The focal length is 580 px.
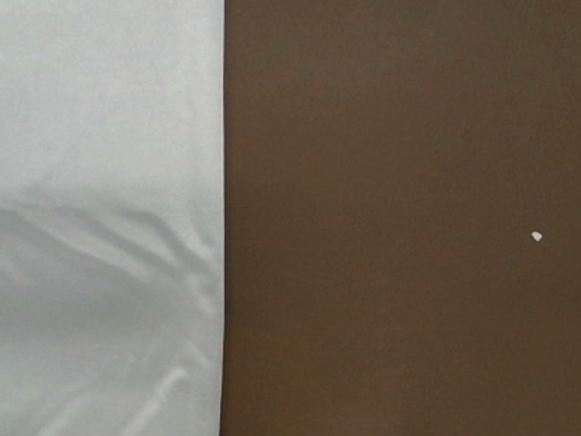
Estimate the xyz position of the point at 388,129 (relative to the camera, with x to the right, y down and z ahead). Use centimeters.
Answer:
(8.9, -8.1, 54.7)

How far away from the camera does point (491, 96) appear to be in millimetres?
552

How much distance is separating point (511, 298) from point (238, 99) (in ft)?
1.088

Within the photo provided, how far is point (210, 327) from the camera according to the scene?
560 millimetres

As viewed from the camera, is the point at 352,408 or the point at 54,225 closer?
the point at 54,225

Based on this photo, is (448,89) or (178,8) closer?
(178,8)

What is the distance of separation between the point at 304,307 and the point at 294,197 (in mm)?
110

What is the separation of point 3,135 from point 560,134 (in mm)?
514

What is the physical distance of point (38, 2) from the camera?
0.491 meters

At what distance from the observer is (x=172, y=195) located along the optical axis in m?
0.533

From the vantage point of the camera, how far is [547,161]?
0.569 metres

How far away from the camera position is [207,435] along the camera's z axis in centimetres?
58.0

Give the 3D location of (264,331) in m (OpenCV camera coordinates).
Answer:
(-0.027, 0.113, 0.570)

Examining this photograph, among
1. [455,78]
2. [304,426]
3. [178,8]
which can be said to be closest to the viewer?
[178,8]

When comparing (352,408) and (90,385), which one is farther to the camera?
(352,408)

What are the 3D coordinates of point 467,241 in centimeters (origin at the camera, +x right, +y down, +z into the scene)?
(17.0, 2.4, 57.6)

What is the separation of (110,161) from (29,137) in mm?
75

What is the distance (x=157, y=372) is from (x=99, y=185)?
0.635 feet

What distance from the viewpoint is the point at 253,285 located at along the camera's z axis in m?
0.560

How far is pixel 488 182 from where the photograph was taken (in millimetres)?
567

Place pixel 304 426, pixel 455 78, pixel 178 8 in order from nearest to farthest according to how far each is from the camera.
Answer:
pixel 178 8 → pixel 455 78 → pixel 304 426

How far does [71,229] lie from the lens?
528mm

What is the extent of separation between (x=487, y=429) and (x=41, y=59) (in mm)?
572
